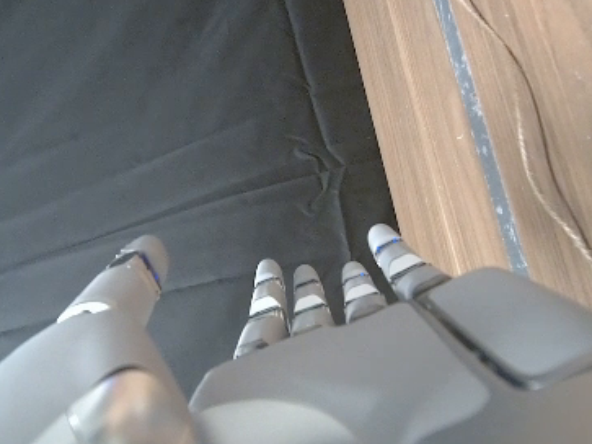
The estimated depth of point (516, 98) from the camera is 20.1 cm.
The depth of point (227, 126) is 54.4 cm.
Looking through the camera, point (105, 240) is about 52.0 cm away.
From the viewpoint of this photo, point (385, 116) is 47.3 cm away.
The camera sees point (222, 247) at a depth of 50.3 cm.
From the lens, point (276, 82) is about 55.3 cm away.
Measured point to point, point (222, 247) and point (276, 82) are 24.1 cm apart.
